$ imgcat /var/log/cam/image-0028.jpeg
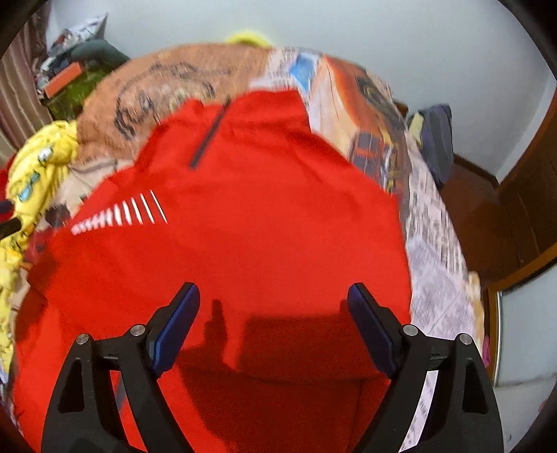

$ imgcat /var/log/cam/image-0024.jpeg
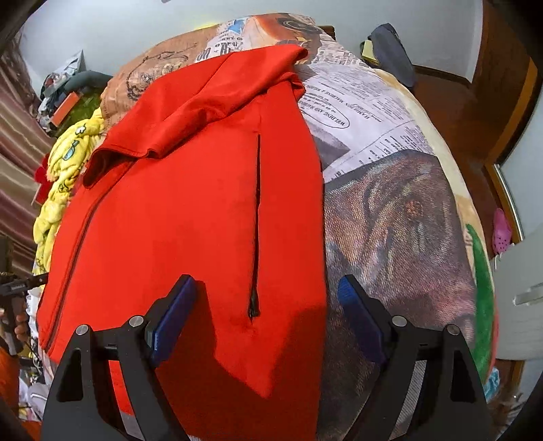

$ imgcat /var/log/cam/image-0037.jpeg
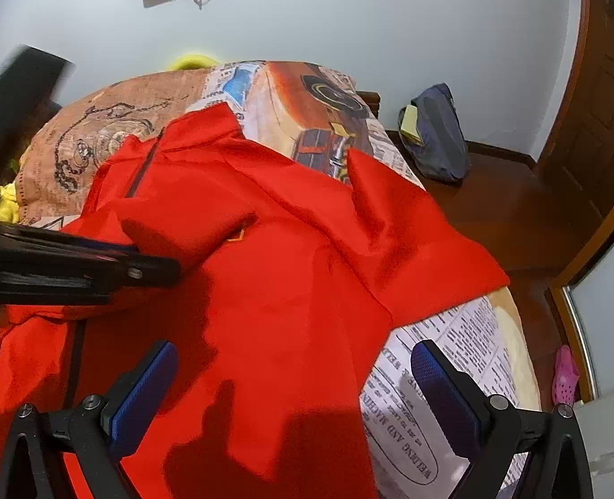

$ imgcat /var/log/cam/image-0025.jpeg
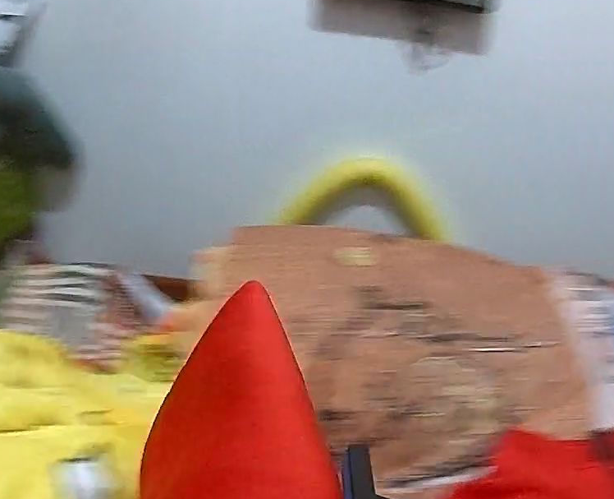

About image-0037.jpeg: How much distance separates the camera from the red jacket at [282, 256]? It's about 21.7 cm away.
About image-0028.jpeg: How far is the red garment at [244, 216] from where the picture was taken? Depth: 18.6 cm.
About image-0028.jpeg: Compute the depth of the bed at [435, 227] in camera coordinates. Roughly 23.2 cm.
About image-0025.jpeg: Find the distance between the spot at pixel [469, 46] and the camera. Looks like 110.6 cm.
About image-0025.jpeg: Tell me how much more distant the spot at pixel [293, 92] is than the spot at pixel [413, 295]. The spot at pixel [293, 92] is farther by 68.5 cm.
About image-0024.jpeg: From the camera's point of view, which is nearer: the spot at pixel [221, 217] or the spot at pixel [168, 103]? The spot at pixel [221, 217] is nearer.
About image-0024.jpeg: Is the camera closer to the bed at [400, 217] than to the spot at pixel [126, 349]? no
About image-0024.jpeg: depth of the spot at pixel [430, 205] Roughly 10.6 cm from the viewpoint.
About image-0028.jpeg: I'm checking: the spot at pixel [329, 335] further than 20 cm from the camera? no
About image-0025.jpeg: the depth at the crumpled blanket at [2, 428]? Maybe 31.7 cm.
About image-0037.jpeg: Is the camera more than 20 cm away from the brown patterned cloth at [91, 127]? yes
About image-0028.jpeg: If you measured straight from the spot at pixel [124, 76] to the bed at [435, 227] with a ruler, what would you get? 67.2 cm
